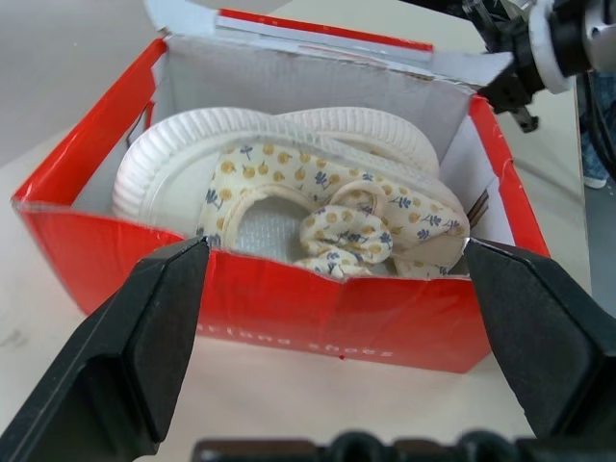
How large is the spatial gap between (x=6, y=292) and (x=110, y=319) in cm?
15.7

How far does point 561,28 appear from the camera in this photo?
0.787ft

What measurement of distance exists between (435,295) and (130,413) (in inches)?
4.09

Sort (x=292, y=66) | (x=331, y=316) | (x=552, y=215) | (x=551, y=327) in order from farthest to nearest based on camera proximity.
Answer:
(x=552, y=215)
(x=292, y=66)
(x=331, y=316)
(x=551, y=327)

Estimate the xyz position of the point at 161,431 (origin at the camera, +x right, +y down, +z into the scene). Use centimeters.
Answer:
(-2.7, 3.6, 6.9)

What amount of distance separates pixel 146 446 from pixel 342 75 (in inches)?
8.37

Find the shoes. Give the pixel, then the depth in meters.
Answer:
(318, 202), 0.173 meters

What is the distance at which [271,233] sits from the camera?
0.558ft

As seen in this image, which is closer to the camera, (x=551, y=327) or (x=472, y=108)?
(x=551, y=327)

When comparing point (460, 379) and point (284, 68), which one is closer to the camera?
point (460, 379)

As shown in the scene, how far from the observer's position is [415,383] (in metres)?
0.176

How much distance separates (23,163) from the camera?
0.233m

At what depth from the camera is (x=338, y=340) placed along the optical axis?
0.557 ft

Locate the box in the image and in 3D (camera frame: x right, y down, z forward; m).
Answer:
[290, 299], at (-0.007, 0.026, 0.146)

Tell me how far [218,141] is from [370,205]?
0.072 meters

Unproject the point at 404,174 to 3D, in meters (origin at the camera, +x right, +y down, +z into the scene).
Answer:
(0.045, -0.027, 0.176)

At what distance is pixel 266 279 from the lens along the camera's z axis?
13.7 centimetres

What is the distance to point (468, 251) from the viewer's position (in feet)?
0.331

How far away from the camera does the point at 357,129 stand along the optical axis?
20.2cm
